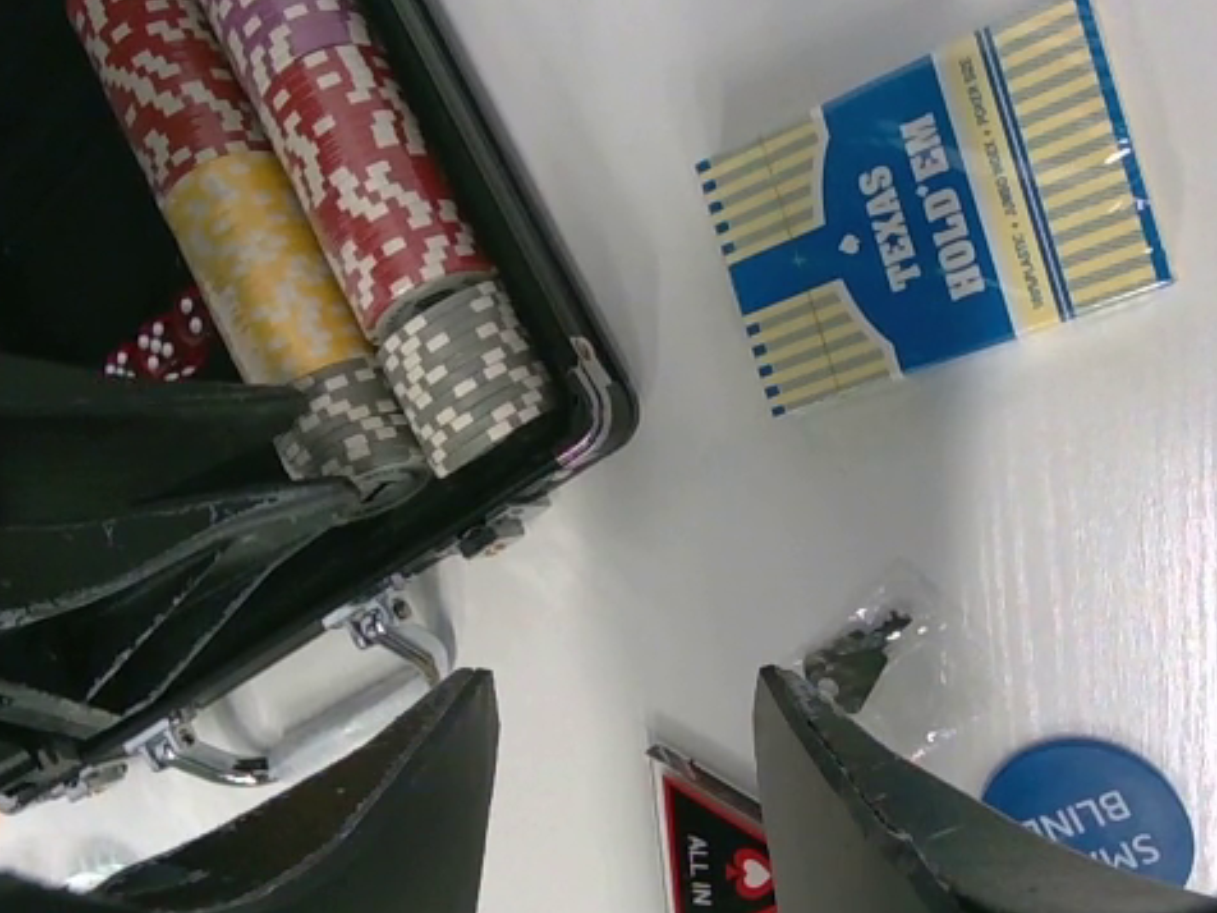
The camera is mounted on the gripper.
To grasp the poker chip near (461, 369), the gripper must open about 35 millimetres.
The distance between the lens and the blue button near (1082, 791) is 242 millimetres.
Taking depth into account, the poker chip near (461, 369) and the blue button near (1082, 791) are 184 millimetres apart.
